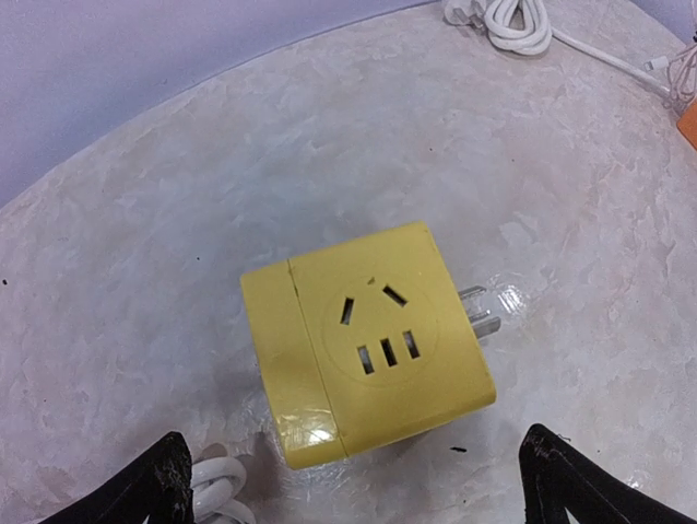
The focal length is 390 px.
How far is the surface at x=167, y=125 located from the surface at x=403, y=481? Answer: 23.9 cm
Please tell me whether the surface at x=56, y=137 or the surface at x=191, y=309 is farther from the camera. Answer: The surface at x=56, y=137
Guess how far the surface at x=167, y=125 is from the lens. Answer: 22.0 cm
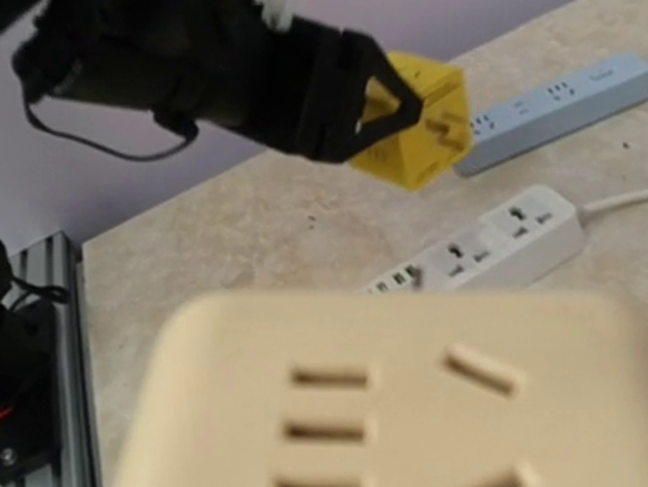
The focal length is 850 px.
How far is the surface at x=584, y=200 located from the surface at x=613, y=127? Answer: 9.0 cm
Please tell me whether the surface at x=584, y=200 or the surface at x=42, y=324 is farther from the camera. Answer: The surface at x=42, y=324
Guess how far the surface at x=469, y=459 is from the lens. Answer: 6.1 cm
